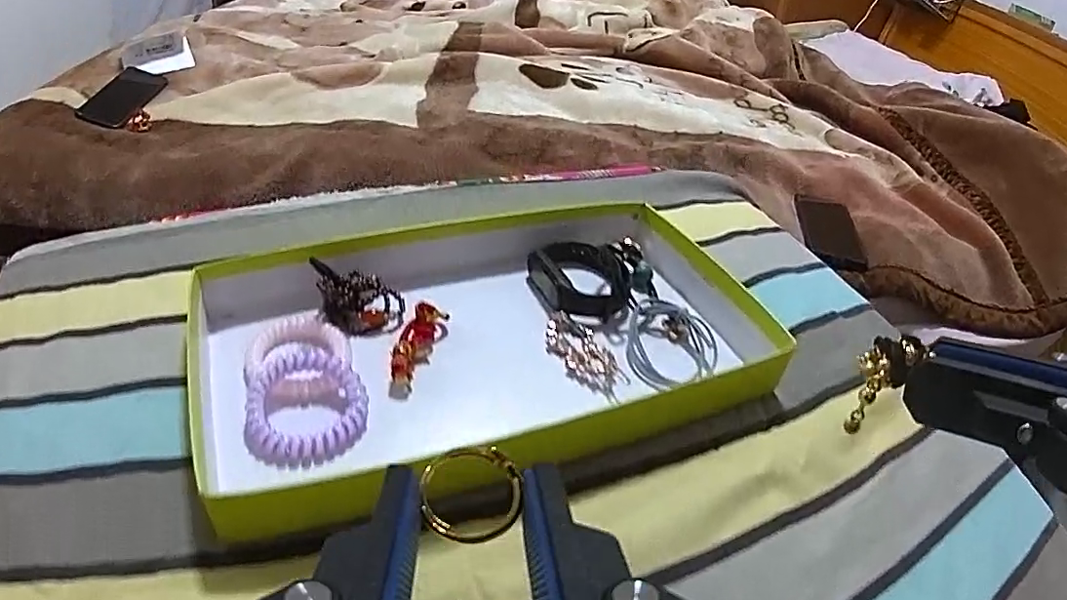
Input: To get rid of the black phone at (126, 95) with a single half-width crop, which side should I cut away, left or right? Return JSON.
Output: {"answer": "left"}
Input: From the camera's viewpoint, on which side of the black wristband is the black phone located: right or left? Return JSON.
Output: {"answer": "left"}
